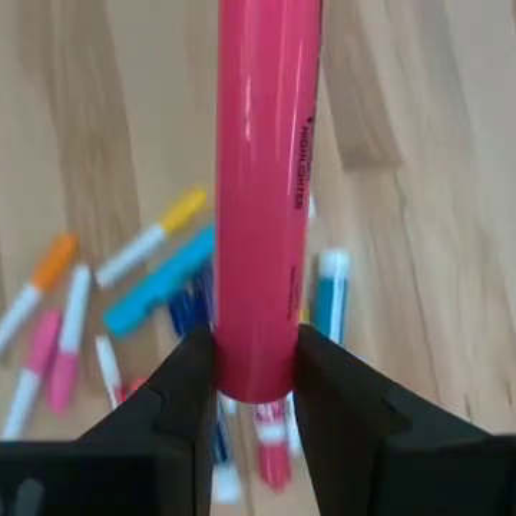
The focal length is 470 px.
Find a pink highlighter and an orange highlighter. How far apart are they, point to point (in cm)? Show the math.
Pink highlighter: pixel (268, 27), depth ≈ 7.5 cm
Orange highlighter: pixel (60, 252), depth ≈ 28.1 cm
Offset in the image plane ≈ 10.4 cm
Depth offset = 28.1 - 7.5 = 20.6 cm
Total distance = sqrt(offset in the image plane^2 + depth offset^2) = sqrt(10.4^2 + 20.6^2) = 23.1 cm
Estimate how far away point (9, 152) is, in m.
0.296
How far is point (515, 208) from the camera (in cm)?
29.2
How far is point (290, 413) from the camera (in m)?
0.270
